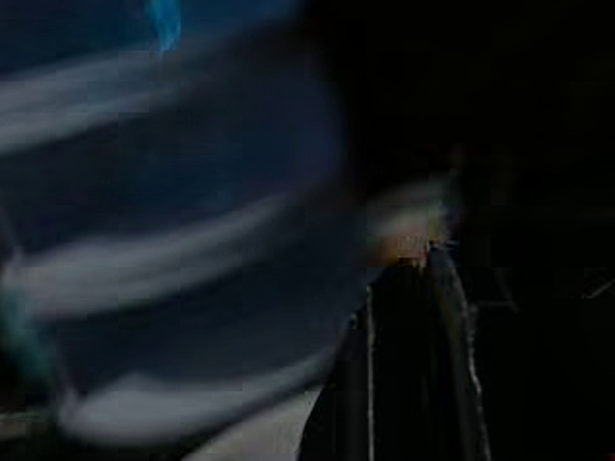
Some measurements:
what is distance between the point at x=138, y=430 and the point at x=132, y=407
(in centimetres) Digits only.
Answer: 2.1
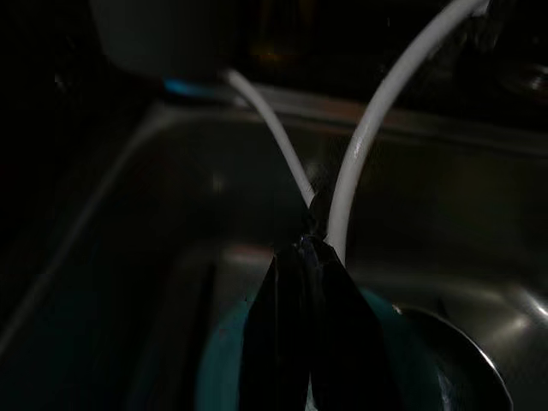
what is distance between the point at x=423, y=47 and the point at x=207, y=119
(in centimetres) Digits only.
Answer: 16.3
